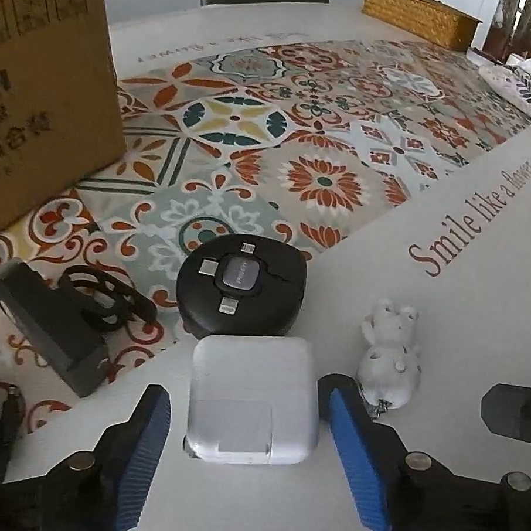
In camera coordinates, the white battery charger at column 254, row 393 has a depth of 12 cm.
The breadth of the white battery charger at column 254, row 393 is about 4 cm.
